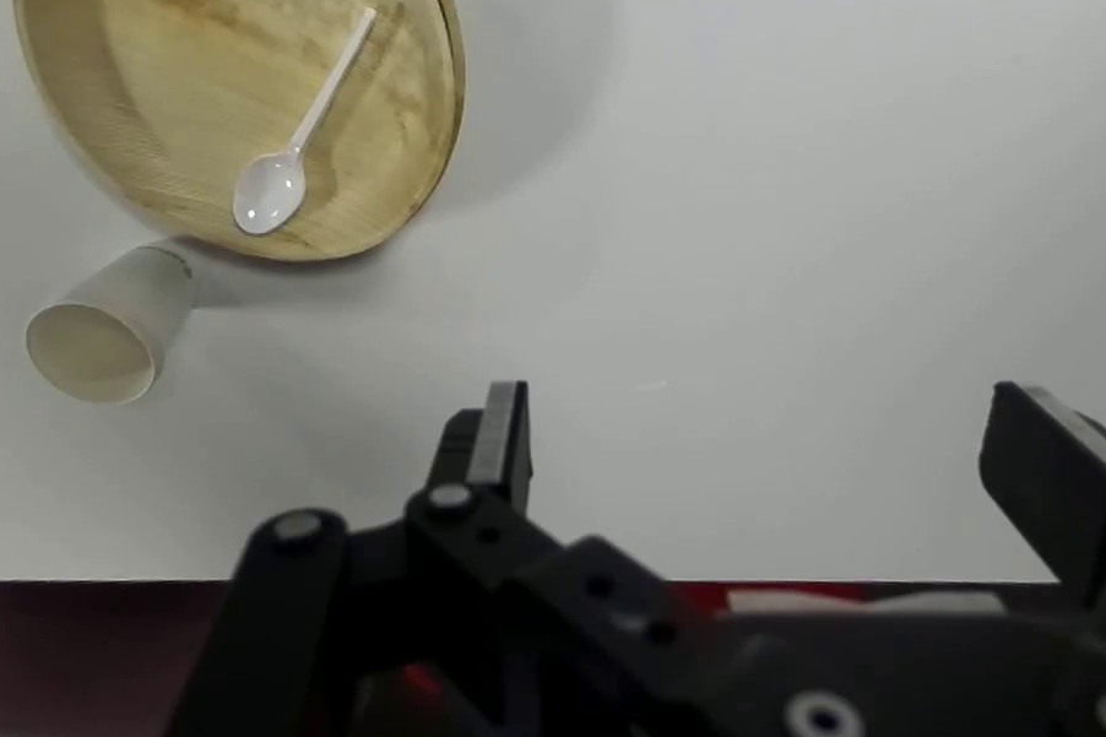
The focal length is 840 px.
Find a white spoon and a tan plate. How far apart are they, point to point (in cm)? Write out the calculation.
White spoon: at (303, 136), depth ≈ 50.7 cm
Tan plate: at (183, 52), depth ≈ 49.8 cm
Difference in the image plane ≈ 8.4 cm
Depth difference = 50.7 - 49.8 = 0.9 cm
Distance = √(difference in the image plane² + depth difference²) = √(8.4² + 0.9²) = 8.4 cm
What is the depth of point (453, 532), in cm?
10.7
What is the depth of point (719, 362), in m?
0.632
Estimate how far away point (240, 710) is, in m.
0.077
